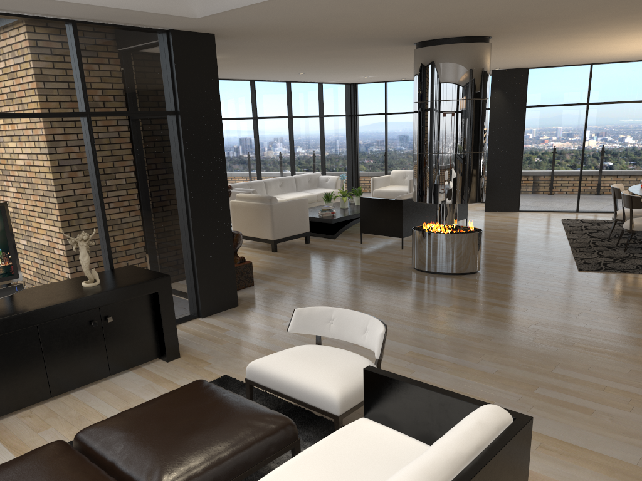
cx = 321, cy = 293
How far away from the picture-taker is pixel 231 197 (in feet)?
33.9

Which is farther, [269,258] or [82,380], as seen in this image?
[269,258]

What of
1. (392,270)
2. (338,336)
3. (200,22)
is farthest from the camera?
(392,270)

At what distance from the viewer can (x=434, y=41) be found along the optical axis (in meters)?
6.25

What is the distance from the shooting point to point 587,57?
906cm

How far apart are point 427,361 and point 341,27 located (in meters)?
3.22

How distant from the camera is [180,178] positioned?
5.34 metres

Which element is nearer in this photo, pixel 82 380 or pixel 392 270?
pixel 82 380

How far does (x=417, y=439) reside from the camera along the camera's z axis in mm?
2544

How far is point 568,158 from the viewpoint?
1072cm

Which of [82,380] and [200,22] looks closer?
[82,380]

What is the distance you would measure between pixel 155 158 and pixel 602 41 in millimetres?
5748

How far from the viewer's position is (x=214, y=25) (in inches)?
191

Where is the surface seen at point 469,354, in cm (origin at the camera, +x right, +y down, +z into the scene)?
(124, 51, 460)

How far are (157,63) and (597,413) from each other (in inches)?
180

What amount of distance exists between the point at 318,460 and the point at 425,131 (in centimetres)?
513

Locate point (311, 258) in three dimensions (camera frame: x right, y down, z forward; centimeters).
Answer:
(-13, -51, 809)

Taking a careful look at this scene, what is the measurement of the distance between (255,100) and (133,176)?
6436 millimetres

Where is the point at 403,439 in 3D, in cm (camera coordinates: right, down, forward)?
(37, 66, 250)

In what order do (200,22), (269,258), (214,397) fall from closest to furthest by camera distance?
(214,397), (200,22), (269,258)

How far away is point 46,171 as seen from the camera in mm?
4444

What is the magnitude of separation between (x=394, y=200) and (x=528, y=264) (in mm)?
2180

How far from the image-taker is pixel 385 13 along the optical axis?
4604 millimetres
